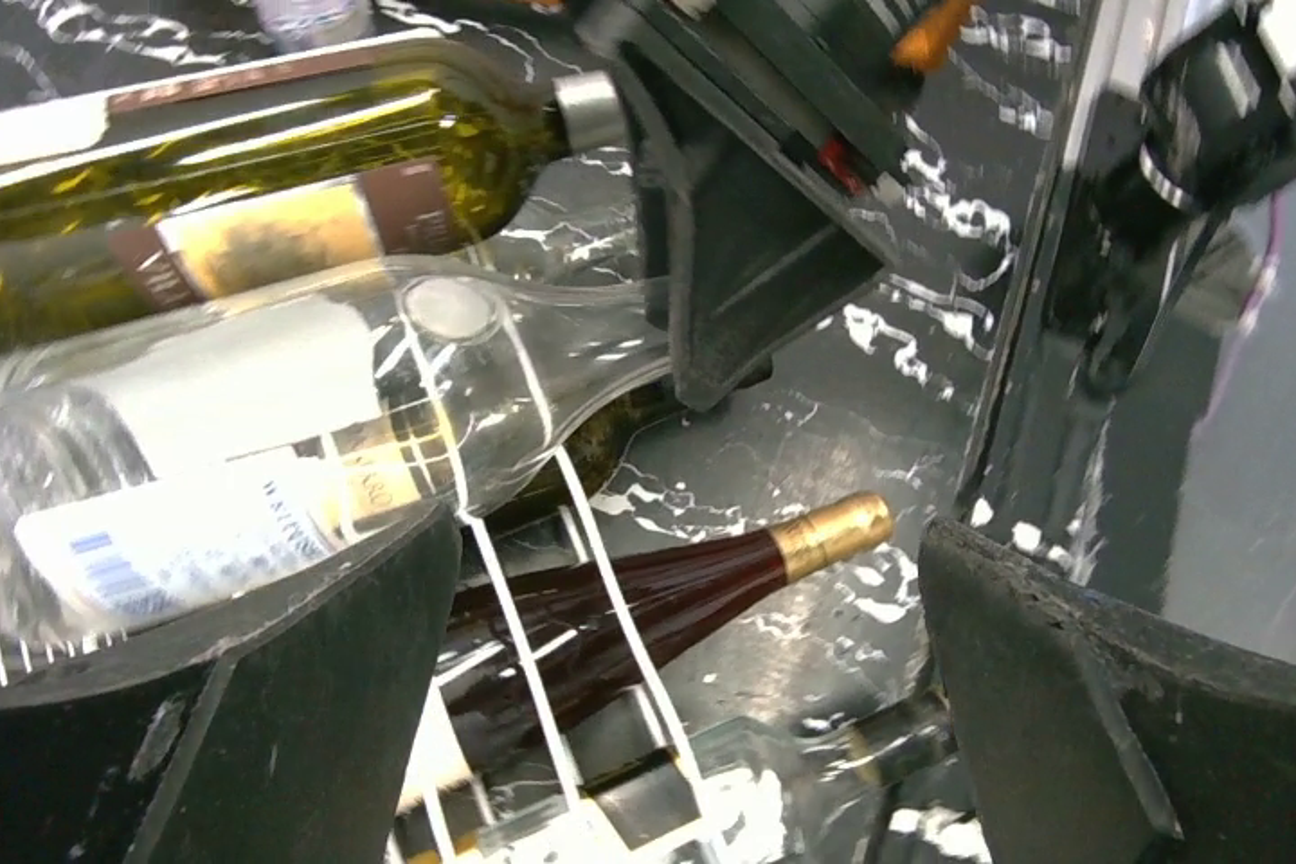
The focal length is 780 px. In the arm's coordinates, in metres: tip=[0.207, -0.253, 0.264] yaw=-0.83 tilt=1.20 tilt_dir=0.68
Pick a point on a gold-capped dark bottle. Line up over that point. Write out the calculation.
Gold-capped dark bottle: at (155, 197)
Spot straight below the gripper: (633, 612)
Offset right in the image ~ -0.152 m
Offset up in the image ~ 0.114 m
Image right, in the arm's axes = (cos(yaw), sin(yaw)) = (cos(-0.83), sin(-0.83)) = (0.675, -0.738)
Image up, in the arm's axes = (-sin(yaw), cos(yaw)) = (0.738, 0.675)
Move = offset right * image right + offset up * image up = -0.152 * (0.675, -0.738) + 0.114 * (0.738, 0.675) = (-0.018, 0.189) m
Goal = tip + move = (0.207, -0.253) + (-0.018, 0.189) = (0.189, -0.064) m
Distance to move = sqrt((-0.018)**2 + 0.189**2) = 0.190 m
Lined up before the move (within 0.02 m)? 0.190 >= 0.02, so no
